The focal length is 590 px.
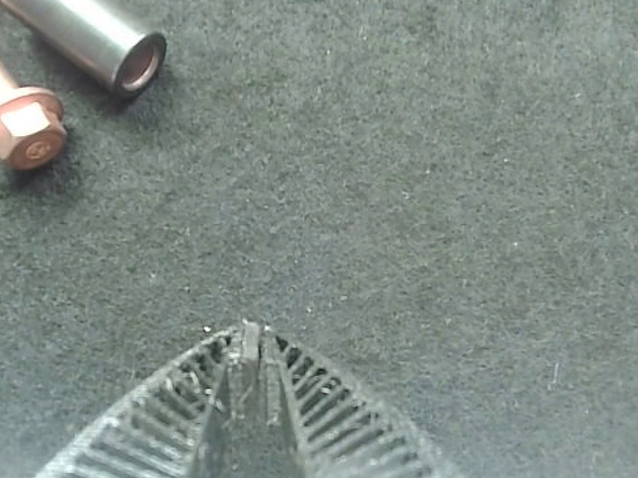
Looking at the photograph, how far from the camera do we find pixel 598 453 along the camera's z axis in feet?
0.446

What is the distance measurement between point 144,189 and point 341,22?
2.48 inches

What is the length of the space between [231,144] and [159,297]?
40 mm

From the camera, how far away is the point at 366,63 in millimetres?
146

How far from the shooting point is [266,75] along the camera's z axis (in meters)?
0.145

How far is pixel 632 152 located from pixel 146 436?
0.127m

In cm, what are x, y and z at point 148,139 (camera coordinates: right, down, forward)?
(-4.1, -2.4, 14.2)

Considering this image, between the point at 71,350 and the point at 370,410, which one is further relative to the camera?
the point at 71,350

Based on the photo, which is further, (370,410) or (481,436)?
(481,436)

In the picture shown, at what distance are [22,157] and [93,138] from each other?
17 millimetres

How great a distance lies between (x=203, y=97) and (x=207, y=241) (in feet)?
0.116

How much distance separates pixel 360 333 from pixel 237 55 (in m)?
0.074

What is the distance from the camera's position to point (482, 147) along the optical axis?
144 mm

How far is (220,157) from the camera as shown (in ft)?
0.466

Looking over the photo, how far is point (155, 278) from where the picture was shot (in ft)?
0.452

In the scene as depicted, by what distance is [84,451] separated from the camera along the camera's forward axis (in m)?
0.089

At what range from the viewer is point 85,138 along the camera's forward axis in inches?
5.57

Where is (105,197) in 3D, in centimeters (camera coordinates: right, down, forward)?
(-5.1, -1.0, 14.0)

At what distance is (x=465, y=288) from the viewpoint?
140mm

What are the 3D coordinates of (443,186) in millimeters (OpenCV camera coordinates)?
(30, -13, 143)

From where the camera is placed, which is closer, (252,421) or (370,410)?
(370,410)
